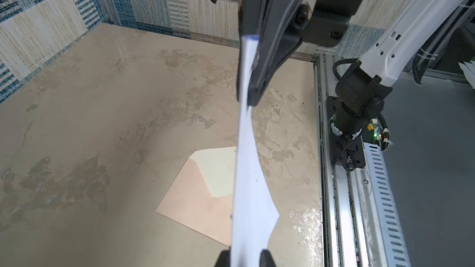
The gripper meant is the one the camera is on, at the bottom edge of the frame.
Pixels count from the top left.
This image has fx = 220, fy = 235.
Centering the tool tip on the peach envelope calls for a sideways translation of 3.3 inches left.
Counting only the direction the gripper points, the peach envelope is ahead of the jaw tips by 9.4 inches.
